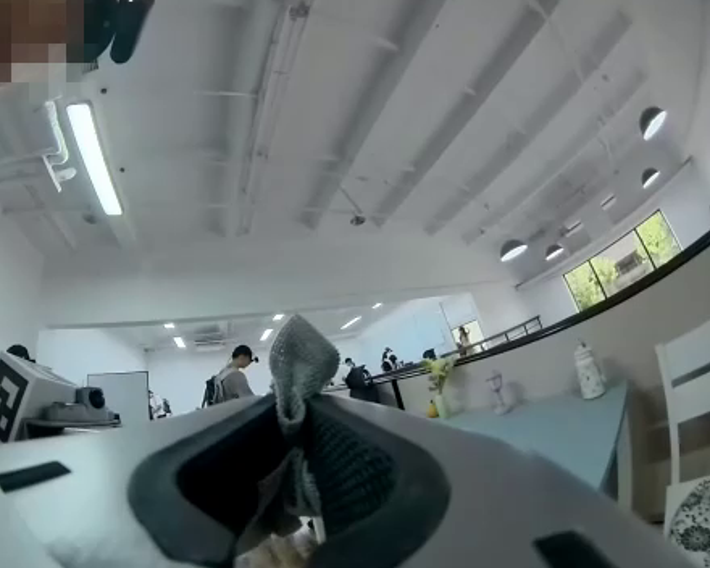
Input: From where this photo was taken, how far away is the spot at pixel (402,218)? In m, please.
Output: 4.780 m.
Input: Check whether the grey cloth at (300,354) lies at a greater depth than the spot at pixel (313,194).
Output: No.
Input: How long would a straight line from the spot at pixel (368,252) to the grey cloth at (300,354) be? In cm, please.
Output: 419.8 cm.
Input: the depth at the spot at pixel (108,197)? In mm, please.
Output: 1309 mm.
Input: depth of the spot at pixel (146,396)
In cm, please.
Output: 267.6 cm.
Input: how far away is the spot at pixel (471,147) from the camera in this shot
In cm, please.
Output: 353.5 cm.
